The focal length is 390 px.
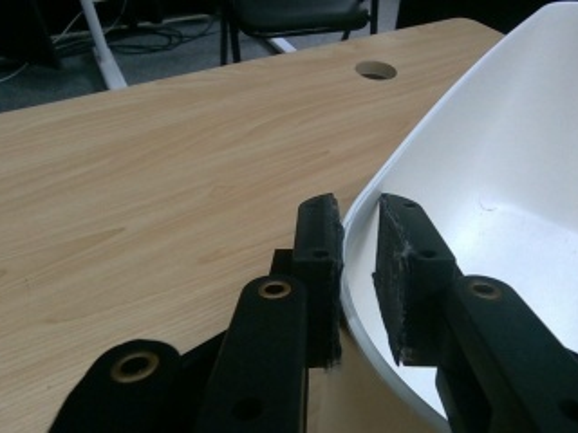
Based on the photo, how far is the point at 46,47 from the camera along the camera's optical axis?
4.471 ft

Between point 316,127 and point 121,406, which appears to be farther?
point 316,127

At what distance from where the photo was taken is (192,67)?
170.5 centimetres

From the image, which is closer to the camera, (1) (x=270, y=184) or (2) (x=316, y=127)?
(1) (x=270, y=184)

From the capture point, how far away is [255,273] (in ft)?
0.847

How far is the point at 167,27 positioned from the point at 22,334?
2026 mm

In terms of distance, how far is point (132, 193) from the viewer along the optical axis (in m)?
0.310

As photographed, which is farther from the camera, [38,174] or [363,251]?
[38,174]

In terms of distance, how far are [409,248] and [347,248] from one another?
1.25 inches

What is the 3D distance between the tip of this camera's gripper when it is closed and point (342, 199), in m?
0.197

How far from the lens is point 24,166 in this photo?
1.086 ft

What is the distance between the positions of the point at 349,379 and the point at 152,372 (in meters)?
0.043

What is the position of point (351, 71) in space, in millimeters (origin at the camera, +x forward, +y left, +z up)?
(456, -74, 171)

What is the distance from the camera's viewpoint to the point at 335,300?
7.9cm

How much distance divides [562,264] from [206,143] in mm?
291

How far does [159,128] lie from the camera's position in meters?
0.369

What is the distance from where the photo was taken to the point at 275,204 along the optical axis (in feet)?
0.992

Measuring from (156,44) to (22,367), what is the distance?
189.6cm

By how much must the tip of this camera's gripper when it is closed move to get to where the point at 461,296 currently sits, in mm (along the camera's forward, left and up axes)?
(-46, -12, -6)

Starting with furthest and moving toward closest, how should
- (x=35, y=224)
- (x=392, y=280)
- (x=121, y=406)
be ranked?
1. (x=35, y=224)
2. (x=392, y=280)
3. (x=121, y=406)

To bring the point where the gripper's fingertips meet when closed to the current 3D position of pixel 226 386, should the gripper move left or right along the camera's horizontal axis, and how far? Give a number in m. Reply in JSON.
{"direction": "left", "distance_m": 0.027}

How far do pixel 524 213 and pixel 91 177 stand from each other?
1.074ft

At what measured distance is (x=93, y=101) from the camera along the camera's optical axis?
399mm

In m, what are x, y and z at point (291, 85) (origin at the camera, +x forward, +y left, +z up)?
(0.431, -0.004, 0.143)

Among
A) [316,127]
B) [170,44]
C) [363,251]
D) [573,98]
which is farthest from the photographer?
[170,44]

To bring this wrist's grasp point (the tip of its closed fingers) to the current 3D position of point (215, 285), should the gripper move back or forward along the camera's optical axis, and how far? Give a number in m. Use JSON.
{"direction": "forward", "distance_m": 0.140}

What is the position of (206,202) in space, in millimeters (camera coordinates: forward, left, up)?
(303, 61, 10)
